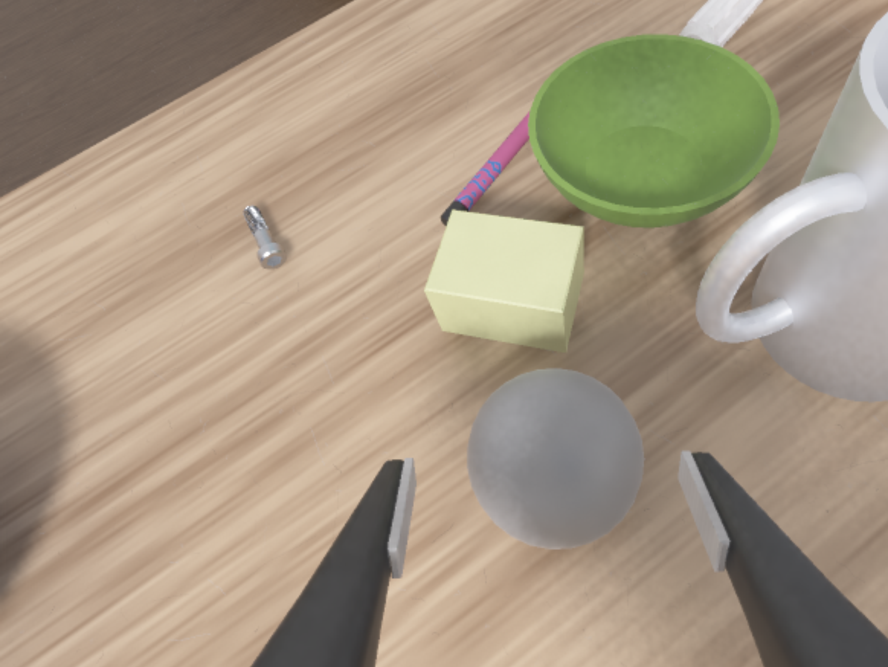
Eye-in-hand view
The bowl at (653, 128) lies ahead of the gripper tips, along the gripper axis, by 18 cm.
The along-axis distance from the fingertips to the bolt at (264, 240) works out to 15 cm.
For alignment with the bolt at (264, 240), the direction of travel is left.
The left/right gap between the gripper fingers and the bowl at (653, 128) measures 6 cm to the right.
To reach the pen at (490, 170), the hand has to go left.
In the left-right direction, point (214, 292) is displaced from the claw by 14 cm to the left.
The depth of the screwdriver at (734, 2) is 30 cm.
